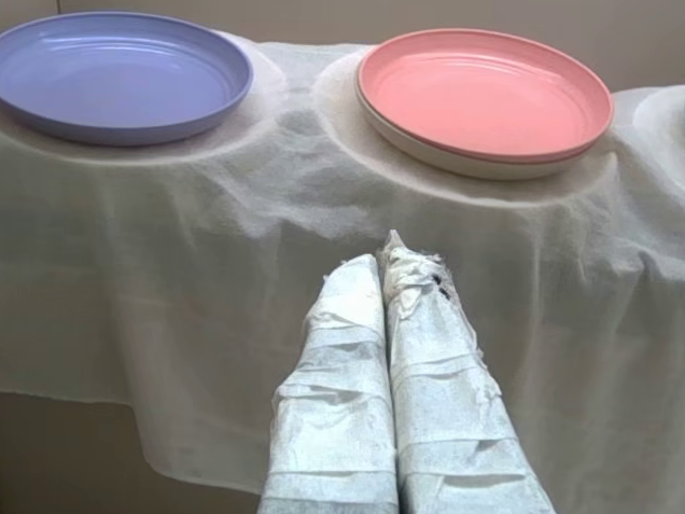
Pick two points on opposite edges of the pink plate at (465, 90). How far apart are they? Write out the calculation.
Actual size ≈ 19.6 cm
Edges: (359, 69), (609, 119)
Size in the image = √((609 - 359)² + (119 - 69)²) = 255 px
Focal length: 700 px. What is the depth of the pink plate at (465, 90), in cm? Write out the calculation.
Depth = focal length × actual size / size in the image = 700 × 19.6 / 255 = 53.8 cm
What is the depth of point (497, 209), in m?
0.472
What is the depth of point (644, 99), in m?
0.610
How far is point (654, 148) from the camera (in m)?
0.555
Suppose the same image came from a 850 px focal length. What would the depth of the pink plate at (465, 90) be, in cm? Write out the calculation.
Depth = focal length × actual size / size in the image = 850 × 19.6 / 255 = 65.3 cm
